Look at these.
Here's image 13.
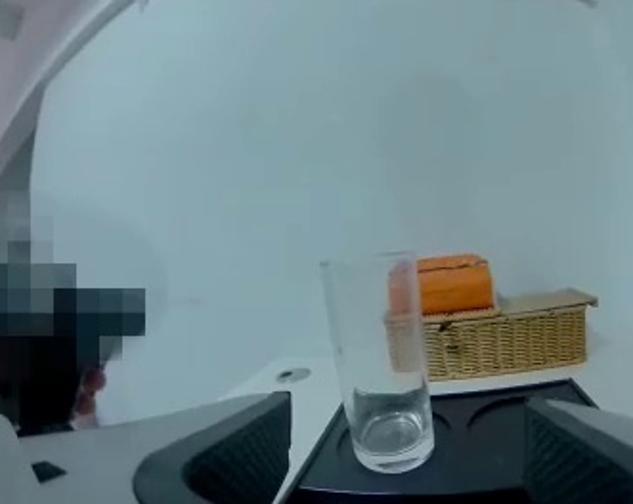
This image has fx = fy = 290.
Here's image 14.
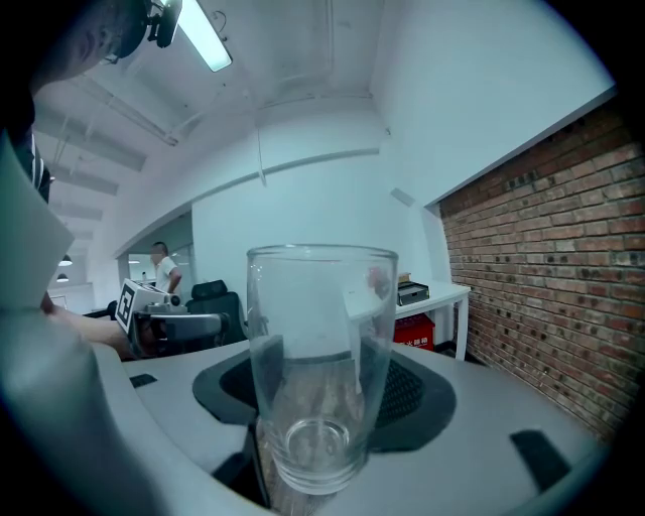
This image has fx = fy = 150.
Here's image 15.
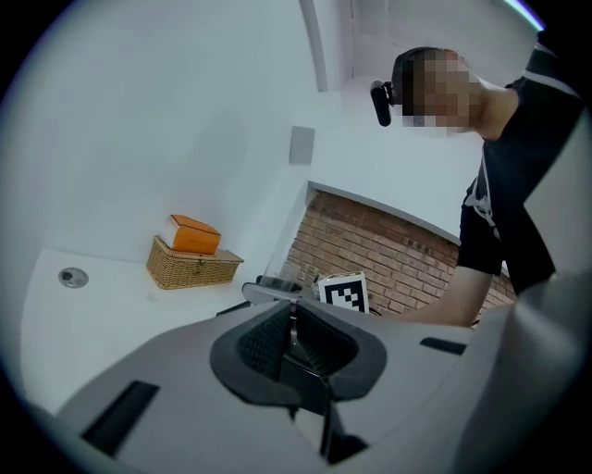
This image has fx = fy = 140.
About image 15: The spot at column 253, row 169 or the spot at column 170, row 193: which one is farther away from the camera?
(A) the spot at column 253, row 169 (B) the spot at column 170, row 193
(A)
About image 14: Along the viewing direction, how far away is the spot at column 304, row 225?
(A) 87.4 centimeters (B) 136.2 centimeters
(B)
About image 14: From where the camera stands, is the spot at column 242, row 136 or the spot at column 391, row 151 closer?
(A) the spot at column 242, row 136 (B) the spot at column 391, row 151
(B)
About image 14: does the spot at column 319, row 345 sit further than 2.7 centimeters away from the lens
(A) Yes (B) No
(A)
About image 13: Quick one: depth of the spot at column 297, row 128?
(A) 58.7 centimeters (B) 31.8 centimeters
(A)
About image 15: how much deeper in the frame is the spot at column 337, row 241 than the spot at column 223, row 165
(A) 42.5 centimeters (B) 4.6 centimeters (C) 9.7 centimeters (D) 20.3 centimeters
(A)
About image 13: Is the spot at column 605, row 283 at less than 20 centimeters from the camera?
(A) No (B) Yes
(A)
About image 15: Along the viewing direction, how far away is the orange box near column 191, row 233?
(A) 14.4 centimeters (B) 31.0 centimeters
(B)
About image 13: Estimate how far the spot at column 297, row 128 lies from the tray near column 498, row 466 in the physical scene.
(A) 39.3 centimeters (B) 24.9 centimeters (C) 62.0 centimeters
(C)
